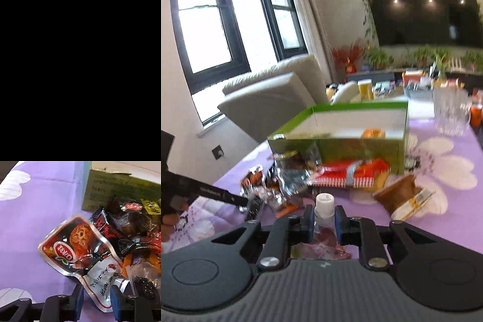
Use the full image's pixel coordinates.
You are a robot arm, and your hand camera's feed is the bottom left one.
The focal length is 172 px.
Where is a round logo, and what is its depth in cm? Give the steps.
Pixel: (69, 250)
Edges: (52, 247), (75, 255)
Size in the image = √((75 − 52)² + (255 − 247)²) = 24 px
Actual size ≈ 2.7 cm
Depth = focal length × actual size ÷ size in the image = 172 × 2.7 ÷ 24 = 19.4 cm
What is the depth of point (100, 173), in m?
0.202
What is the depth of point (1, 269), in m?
0.166
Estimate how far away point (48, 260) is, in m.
0.181
